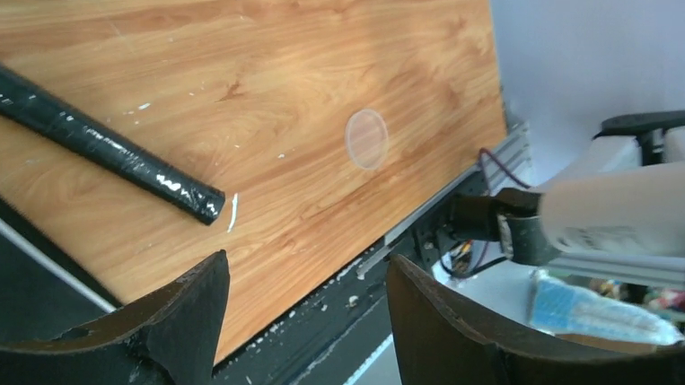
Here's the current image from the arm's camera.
Is the gripper currently to the right of the tall white paper-skinned tube, so that it must move left?
Nope.

How far is the tall white paper-skinned tube in front of your fingers, counting only the gripper's forward direction?
4.3 in.

